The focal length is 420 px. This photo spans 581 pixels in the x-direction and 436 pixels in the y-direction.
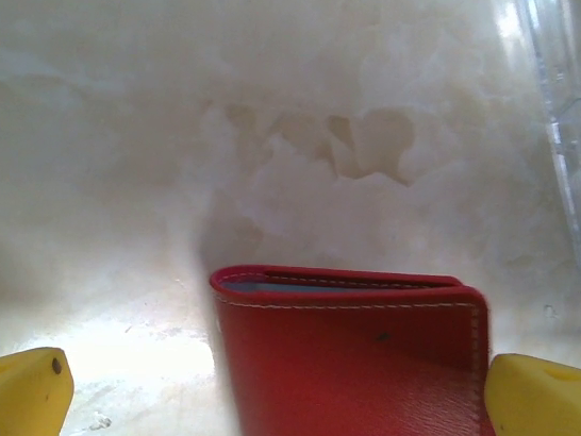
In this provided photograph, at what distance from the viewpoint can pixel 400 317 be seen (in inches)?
3.59

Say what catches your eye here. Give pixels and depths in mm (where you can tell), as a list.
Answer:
- card holder [357, 375]: 100 mm
- clear rack [580, 120]

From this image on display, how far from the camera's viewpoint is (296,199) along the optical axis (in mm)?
142

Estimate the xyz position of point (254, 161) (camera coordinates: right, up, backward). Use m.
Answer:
(-0.011, 0.018, -0.132)

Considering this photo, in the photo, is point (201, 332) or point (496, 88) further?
point (496, 88)

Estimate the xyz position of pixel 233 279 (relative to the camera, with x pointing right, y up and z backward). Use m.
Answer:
(-0.018, -0.019, -0.131)

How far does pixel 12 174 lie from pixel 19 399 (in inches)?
2.14

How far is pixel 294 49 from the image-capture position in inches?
5.15

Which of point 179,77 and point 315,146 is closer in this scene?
point 179,77

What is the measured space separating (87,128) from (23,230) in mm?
31

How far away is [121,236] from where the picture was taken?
0.116 m

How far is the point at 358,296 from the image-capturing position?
92 mm

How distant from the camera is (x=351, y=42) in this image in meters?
0.140

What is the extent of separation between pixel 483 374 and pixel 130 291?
94 millimetres

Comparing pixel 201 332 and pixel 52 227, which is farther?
pixel 201 332

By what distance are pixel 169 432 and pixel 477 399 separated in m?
0.095

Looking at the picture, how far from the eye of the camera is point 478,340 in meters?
0.092

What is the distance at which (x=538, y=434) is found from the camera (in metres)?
0.079
